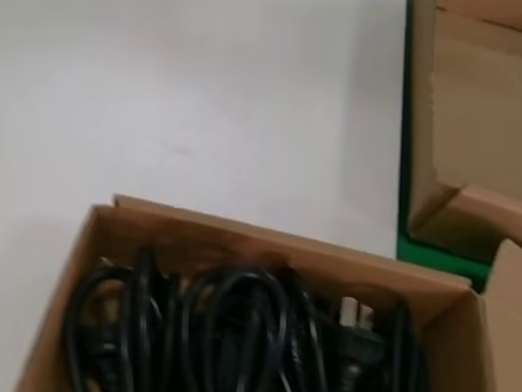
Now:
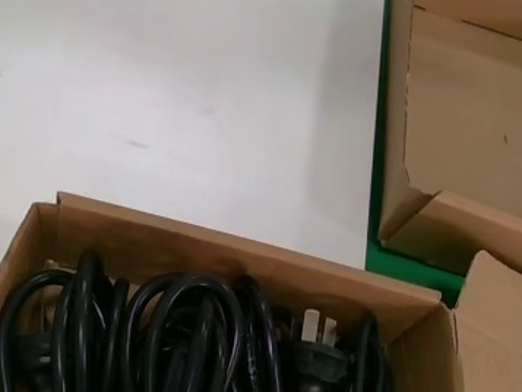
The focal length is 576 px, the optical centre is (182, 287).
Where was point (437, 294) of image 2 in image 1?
[467, 281]
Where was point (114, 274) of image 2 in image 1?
[166, 268]
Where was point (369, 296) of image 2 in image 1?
[402, 284]
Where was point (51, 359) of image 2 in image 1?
[116, 346]
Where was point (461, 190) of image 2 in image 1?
[485, 184]
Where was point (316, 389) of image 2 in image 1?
[355, 370]
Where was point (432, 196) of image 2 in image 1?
[458, 190]
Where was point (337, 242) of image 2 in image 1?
[366, 233]
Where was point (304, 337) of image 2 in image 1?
[343, 322]
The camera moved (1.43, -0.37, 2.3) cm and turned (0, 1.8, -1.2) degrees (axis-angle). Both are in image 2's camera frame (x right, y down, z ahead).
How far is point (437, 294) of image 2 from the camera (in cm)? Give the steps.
In image 1: (467, 281)
Lens distortion: small
Corrected for the turn = (467, 281) rotated by (0, -1.8, 1.2) degrees = (445, 287)
Disparity in x = 445 - 437 = 8 px, too small to triangulate
Estimated depth: about 25.5 cm
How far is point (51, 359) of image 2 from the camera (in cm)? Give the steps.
In image 1: (116, 346)
Lens distortion: small
Corrected for the turn = (116, 346) rotated by (0, -1.8, 1.2) degrees = (96, 345)
Disparity in x = 96 - 51 = 45 px
Pixels from centre = 96 - 182 = -86 px
Depth = (focal length * move right - pixels from centre * move ahead) / disparity = (576 * 1.43 - (-86) * 2.3) / 45 = (823.68 - (-197.8)) / 45 = 1021.48 / 45 = 22.7 cm
